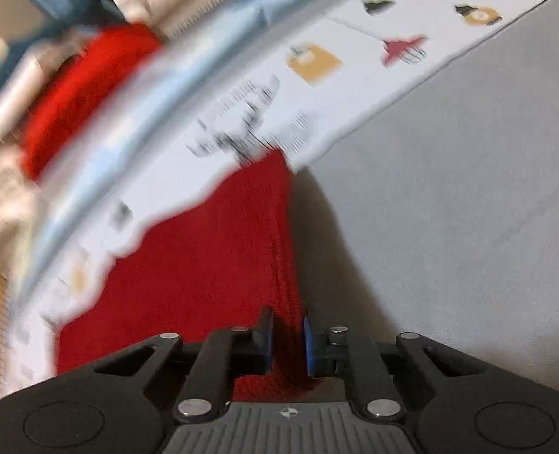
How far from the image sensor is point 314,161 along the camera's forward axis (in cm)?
35.2

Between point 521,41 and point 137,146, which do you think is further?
point 137,146

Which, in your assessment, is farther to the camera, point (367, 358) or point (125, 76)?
point (125, 76)

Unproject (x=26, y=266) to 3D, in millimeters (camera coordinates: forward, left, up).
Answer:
(829, 858, -121)

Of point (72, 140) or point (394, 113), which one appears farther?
point (72, 140)

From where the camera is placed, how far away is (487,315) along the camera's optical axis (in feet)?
0.622

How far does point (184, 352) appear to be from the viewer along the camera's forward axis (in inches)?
3.33

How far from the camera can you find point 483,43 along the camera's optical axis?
0.291m

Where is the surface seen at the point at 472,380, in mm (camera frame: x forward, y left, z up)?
(58, -45, -35)

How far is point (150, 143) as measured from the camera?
26.17 inches

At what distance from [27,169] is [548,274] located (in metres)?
1.162

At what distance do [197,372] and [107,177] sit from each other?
0.797m

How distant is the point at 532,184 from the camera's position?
0.205 meters

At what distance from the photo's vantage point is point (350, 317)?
9.89 inches

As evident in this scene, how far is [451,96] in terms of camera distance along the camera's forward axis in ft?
0.944

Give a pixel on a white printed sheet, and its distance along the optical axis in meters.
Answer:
(336, 80), 0.401 meters

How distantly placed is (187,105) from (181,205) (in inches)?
11.54

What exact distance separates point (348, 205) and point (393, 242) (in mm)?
62
